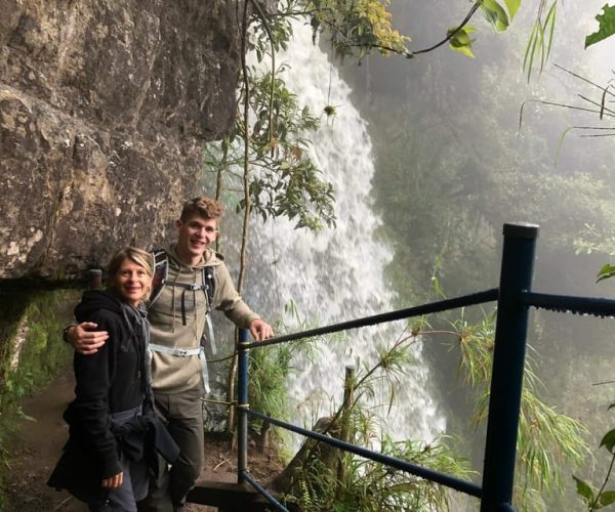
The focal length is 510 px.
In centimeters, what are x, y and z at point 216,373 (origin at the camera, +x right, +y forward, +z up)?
(-102, 576, -132)

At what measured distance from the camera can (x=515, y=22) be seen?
16953mm

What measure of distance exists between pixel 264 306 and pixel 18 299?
6344 millimetres

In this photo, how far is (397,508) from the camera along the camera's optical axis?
231cm

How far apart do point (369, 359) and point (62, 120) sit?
9.33m

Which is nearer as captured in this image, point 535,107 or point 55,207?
point 55,207

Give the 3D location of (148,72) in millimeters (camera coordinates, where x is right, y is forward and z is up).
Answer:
(-850, 2723, 981)

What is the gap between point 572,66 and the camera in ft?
56.6

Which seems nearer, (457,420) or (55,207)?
(55,207)

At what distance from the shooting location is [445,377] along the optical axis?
529 inches

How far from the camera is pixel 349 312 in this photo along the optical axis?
1082 cm

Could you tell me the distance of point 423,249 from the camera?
14.1 meters

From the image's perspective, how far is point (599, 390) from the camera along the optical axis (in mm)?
13414

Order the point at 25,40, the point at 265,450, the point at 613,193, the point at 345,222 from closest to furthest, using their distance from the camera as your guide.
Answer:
the point at 25,40
the point at 265,450
the point at 345,222
the point at 613,193

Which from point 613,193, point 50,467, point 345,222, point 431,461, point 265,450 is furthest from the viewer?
point 613,193

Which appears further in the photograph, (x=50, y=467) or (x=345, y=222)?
(x=345, y=222)

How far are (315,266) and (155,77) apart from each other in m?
7.59

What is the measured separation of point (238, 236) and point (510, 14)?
7.70 meters

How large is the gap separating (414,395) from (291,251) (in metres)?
4.53

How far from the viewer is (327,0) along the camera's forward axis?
12.0 ft

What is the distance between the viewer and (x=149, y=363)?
1.94 meters

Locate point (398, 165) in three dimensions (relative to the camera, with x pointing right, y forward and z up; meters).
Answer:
(2.51, 14.12, 2.51)

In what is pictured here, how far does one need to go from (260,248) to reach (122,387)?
724 centimetres
